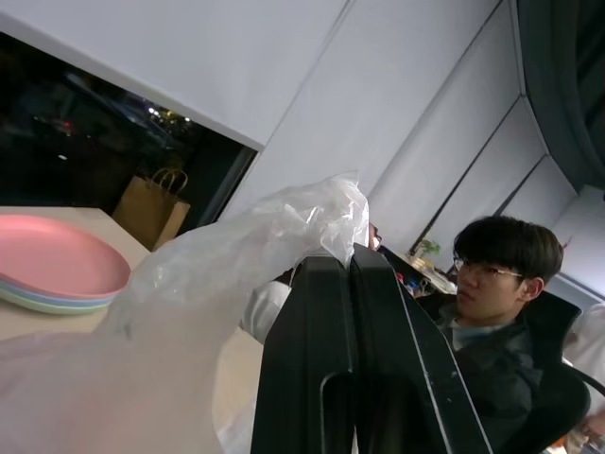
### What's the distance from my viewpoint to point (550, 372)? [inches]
Roughly 30.5 in.

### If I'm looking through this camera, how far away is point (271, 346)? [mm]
It's about 65 mm away.

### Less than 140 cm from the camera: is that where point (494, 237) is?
Yes

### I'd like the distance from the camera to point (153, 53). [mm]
I'd say 860 mm.

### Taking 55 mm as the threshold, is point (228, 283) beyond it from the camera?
Yes

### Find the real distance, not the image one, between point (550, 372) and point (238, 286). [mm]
About 901 mm.

